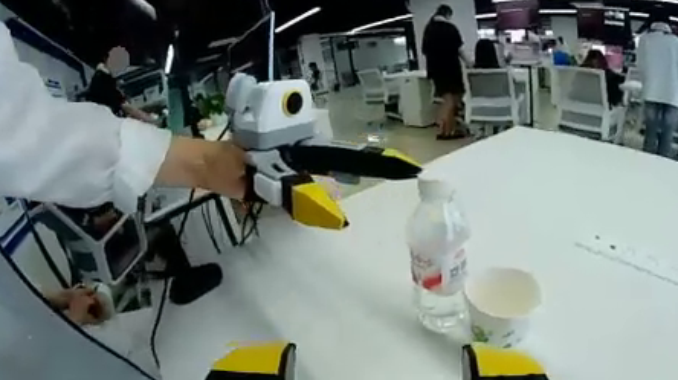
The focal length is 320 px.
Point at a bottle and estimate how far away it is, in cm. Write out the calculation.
Location: (437, 223)
Edge pixels: (412, 254), (465, 256)
Size in pixels = sqrt((465 - 412)^2 + (256 - 254)^2) = 53 px
Real size ≈ 5.1 cm
Depth = focal length * real size / size in pixels = 320 * 5.1 / 53 = 30.8 cm
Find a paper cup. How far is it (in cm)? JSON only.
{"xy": [501, 295], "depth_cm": 26.7}
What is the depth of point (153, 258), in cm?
146.0
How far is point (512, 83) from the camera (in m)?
2.475
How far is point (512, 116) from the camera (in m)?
2.606
